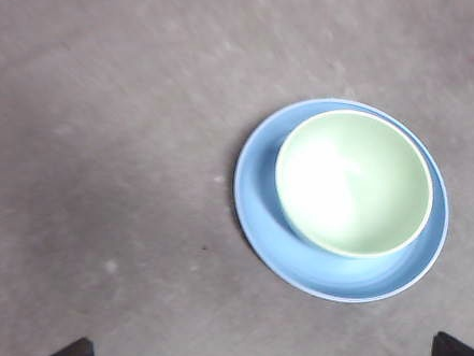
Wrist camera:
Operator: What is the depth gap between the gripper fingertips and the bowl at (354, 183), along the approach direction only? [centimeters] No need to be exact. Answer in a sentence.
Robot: Along where the gripper points, the separation between its tips and the bowl at (354, 183) is 36 cm.
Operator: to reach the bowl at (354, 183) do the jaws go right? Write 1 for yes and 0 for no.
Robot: 1
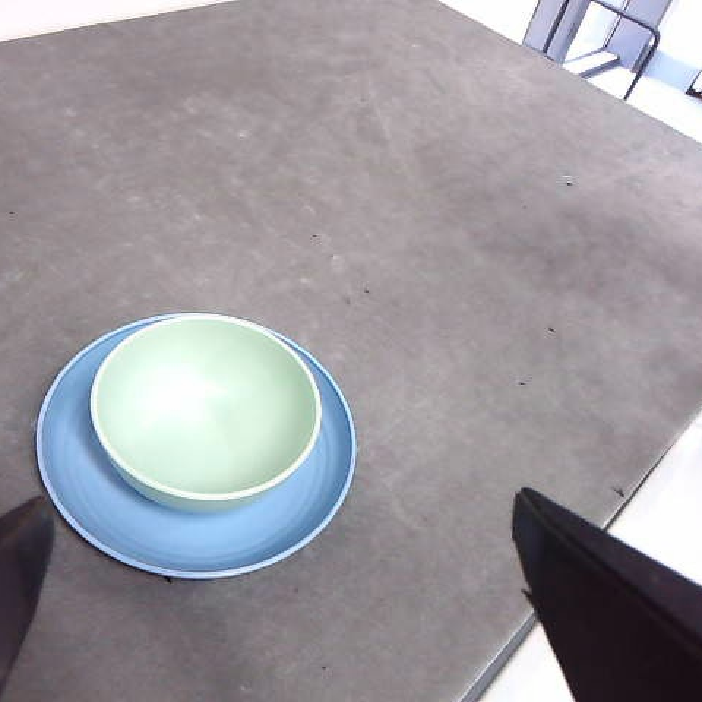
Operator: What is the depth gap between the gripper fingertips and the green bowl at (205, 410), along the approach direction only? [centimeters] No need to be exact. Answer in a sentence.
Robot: Along where the gripper points, the separation between its tips and the green bowl at (205, 410) is 31 cm.
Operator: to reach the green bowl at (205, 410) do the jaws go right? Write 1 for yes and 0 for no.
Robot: 0
